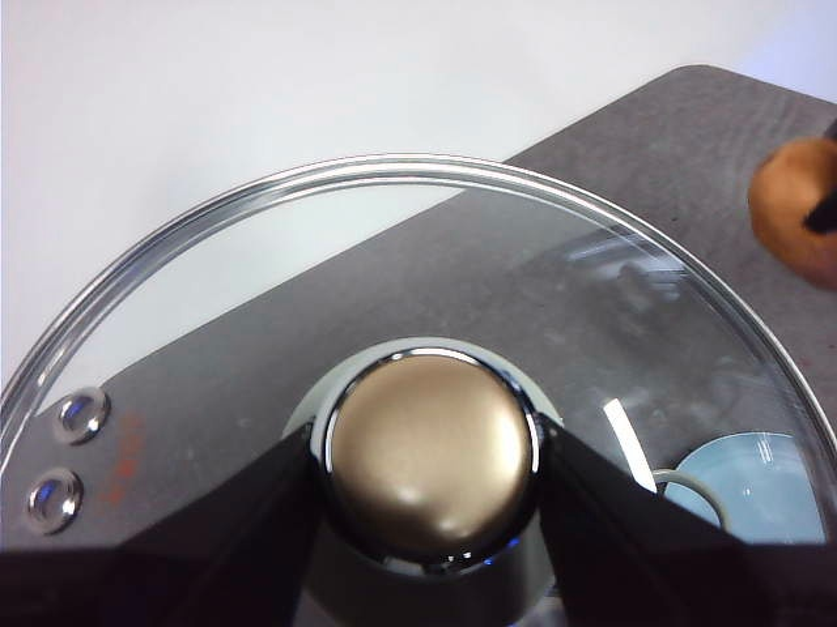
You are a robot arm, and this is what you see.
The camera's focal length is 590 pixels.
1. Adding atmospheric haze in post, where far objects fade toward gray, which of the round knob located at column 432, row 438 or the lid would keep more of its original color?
The round knob
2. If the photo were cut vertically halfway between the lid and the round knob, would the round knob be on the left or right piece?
Right
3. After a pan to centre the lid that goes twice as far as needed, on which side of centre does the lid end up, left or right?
Right
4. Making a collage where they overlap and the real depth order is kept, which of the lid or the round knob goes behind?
The lid
